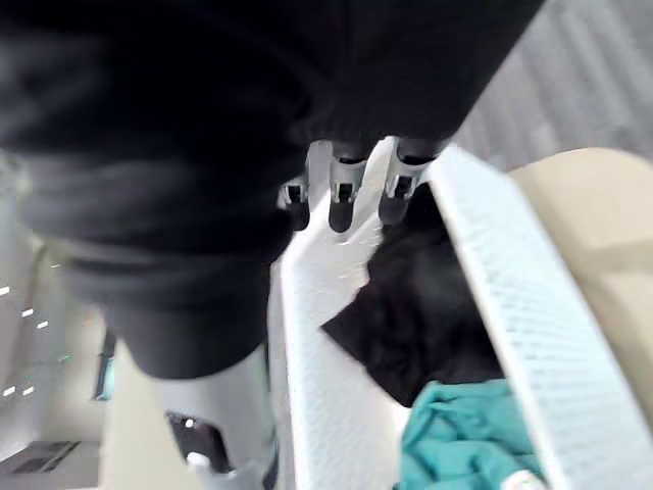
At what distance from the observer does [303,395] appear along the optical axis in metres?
0.328

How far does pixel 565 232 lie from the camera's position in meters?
0.226

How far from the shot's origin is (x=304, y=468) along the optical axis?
0.983 ft

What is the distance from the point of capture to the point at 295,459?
12.06 inches

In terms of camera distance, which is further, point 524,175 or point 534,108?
point 534,108

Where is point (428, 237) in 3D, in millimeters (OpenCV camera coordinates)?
(103, -21, 293)

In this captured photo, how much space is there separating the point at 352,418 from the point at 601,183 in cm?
30.2

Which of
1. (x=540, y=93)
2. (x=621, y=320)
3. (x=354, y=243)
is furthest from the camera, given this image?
(x=540, y=93)

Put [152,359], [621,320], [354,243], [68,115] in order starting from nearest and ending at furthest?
[68,115] < [152,359] < [621,320] < [354,243]

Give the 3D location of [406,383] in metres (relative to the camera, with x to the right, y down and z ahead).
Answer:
(0.089, 0.127, 0.317)

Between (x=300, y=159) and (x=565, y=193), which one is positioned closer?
(x=300, y=159)

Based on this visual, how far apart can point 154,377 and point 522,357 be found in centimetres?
14.8

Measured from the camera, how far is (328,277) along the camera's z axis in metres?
0.392

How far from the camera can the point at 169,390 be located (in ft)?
0.205

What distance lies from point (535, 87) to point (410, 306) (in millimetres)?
689

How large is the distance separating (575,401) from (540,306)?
0.048 meters

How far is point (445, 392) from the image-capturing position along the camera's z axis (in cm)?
28.8

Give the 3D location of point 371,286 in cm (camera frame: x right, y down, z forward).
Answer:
(5.8, 3.0, 33.8)

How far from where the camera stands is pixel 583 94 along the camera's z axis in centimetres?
59.9

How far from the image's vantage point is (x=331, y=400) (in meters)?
0.334

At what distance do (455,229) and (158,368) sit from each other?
0.156 metres

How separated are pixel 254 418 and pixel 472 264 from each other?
13.4cm

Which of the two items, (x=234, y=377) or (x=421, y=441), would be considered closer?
(x=234, y=377)
